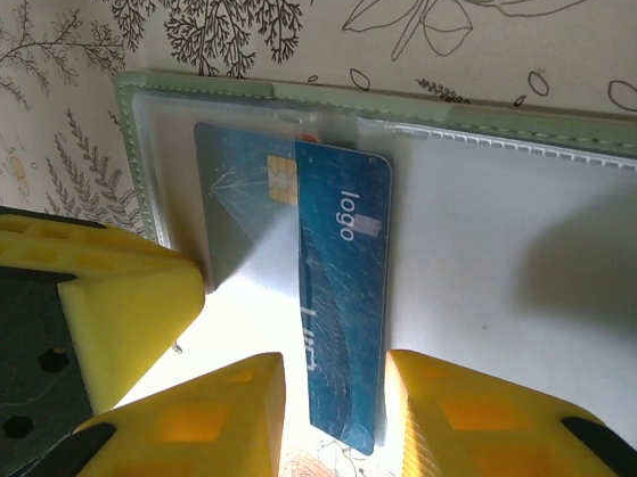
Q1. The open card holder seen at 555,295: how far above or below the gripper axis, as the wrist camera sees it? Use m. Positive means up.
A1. 0.023

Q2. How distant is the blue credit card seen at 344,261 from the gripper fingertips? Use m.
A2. 0.024

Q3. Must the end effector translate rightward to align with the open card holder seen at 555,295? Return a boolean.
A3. true

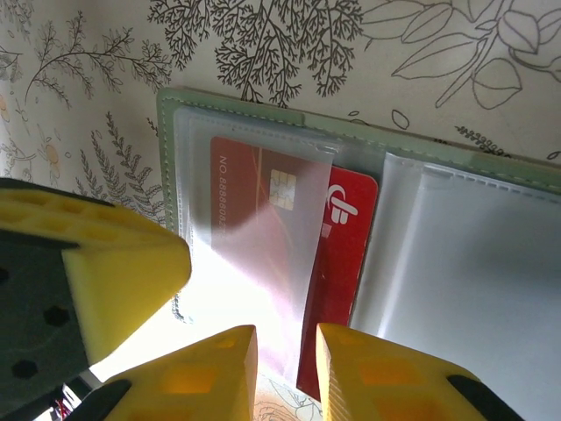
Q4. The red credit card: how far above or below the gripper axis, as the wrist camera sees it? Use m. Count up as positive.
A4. 0.014

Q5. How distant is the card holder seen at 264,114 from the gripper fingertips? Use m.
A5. 0.066

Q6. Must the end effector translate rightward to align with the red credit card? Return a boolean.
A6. true

